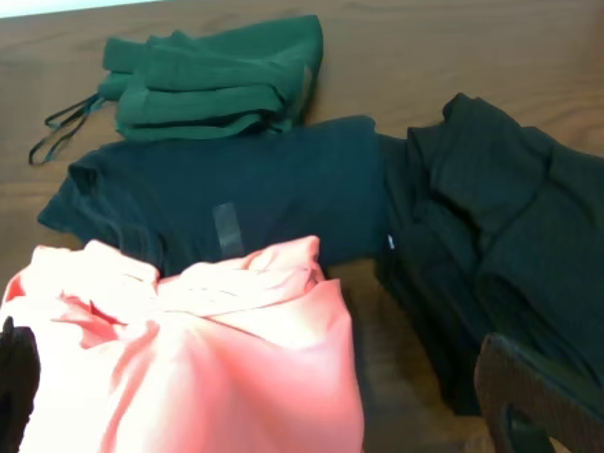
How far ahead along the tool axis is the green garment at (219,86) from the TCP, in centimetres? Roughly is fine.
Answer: Roughly 23cm.
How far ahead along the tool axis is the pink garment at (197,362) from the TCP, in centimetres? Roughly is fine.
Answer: Roughly 7cm.
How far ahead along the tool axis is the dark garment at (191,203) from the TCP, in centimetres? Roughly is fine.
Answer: Roughly 17cm.
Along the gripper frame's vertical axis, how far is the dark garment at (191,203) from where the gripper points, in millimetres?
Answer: Down by 37mm.
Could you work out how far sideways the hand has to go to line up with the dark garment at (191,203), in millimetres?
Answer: Left by 39mm.
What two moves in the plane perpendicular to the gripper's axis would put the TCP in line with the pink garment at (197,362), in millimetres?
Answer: Left by 26mm, then down by 71mm.
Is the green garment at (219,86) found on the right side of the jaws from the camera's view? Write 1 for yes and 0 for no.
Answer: 0
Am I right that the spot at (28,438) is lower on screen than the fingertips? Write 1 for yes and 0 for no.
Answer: 1.
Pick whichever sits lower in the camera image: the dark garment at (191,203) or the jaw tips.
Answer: The jaw tips.
